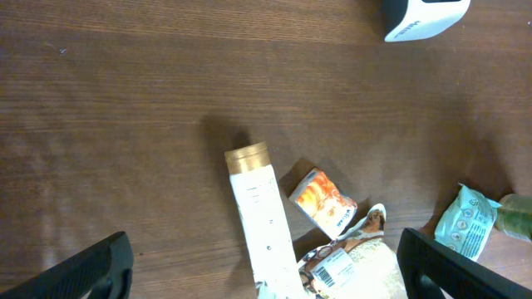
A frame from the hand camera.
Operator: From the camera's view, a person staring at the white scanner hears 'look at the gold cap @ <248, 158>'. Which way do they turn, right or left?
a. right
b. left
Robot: b
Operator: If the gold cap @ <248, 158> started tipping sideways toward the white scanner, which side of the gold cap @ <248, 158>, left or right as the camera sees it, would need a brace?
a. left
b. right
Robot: b
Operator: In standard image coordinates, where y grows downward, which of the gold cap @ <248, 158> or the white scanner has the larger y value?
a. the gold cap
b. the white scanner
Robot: a
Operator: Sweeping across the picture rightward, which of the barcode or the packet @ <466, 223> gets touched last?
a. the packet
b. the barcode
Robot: a
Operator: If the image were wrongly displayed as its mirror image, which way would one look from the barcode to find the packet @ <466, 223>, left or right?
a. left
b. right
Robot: a
